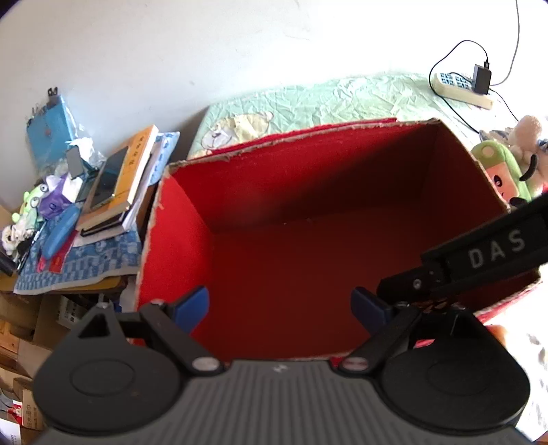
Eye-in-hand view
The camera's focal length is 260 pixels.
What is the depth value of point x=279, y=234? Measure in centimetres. ~32.6 cm
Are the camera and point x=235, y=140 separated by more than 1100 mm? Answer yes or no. no
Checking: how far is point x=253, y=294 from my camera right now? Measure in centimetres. ~28.7 cm
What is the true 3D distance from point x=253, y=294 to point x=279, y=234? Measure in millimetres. ~83 mm
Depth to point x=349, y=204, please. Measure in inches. ~12.3 in
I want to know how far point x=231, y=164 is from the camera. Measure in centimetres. ~24.7 cm
